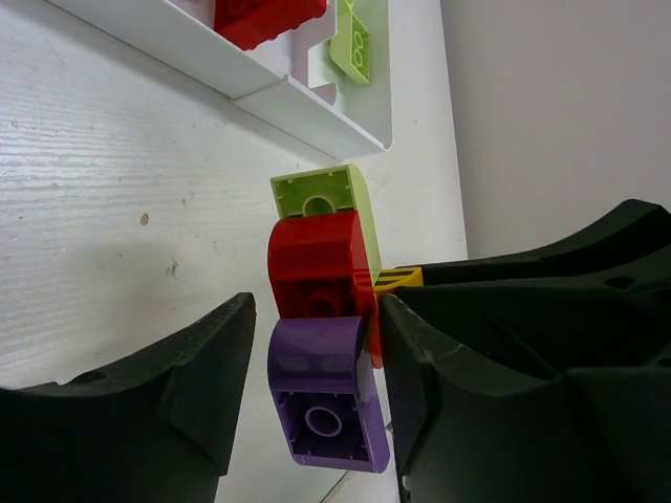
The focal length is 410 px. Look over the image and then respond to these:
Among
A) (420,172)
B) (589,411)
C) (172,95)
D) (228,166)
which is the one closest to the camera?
(589,411)

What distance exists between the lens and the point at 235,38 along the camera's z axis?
0.225 meters

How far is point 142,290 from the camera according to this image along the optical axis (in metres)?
0.184

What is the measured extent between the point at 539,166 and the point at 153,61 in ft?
1.972

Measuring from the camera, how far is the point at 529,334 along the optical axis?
0.499 feet

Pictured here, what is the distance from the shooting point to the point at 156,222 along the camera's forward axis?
0.634 feet

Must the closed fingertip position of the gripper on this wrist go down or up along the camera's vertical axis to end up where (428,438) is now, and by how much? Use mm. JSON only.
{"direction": "down", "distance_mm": 21}

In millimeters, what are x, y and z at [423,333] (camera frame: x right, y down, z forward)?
(22, 19, 104)

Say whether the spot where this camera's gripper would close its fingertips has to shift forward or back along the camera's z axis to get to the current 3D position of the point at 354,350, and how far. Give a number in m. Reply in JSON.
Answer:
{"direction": "back", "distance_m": 0.021}

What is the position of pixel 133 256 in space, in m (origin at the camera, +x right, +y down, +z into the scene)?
(-0.091, 0.000, 0.182)

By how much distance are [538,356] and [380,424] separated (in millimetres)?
63

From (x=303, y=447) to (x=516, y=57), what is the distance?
686mm

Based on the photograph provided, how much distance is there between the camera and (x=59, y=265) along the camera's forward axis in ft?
0.513

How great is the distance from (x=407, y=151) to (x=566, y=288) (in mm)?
356

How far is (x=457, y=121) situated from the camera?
695mm

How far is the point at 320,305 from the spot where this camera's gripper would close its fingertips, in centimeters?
0.4

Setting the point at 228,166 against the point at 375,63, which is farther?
the point at 375,63

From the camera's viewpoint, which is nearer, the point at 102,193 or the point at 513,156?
the point at 102,193

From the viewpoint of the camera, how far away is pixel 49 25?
159 millimetres

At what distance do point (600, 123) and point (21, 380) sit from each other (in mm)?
706

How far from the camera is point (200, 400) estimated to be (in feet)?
0.314

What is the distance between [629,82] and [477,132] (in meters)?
0.212

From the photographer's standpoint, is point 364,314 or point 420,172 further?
point 420,172

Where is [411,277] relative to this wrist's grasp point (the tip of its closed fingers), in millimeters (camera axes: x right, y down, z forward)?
(36, -8, 17)

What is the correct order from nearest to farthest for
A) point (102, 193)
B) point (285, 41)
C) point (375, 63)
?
point (102, 193), point (285, 41), point (375, 63)

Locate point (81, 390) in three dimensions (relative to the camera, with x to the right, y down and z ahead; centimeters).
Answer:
(-4.0, 2.1, 6.4)

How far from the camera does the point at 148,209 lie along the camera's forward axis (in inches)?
7.48
